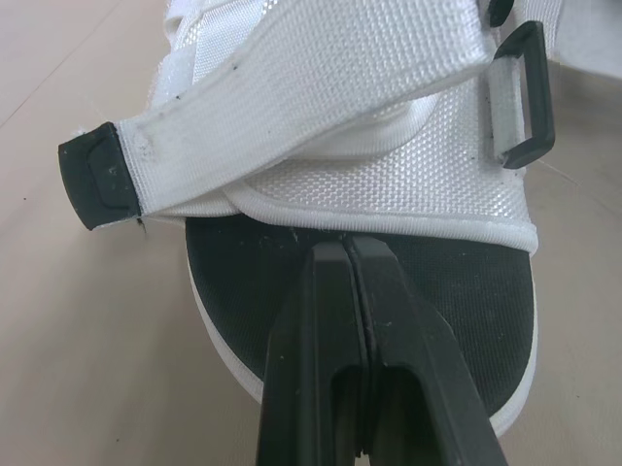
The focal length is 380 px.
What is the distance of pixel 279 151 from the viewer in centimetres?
8.5

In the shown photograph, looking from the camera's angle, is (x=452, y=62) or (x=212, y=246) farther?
(x=212, y=246)

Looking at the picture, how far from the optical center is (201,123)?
0.09 m

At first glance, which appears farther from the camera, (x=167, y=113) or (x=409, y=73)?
(x=167, y=113)

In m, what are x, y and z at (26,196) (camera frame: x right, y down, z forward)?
(-0.140, -0.018, 0.184)

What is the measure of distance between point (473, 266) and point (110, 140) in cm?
10.2

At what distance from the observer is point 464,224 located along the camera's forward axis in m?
0.10

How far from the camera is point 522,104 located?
3.99 inches

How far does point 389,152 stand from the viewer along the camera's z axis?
9.7cm

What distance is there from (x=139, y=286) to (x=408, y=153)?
0.345 feet

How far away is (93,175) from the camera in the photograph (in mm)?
105

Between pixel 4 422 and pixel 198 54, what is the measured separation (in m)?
0.13

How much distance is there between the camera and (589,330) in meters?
0.11

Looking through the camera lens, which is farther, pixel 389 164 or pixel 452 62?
pixel 389 164

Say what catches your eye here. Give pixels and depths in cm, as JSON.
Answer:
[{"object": "footbed", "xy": [244, 263], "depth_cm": 10.0}]

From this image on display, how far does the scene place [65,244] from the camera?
0.16m

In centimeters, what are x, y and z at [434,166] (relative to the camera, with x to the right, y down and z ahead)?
(3.2, -1.7, 9.9)

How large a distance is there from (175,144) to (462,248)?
7.8 centimetres
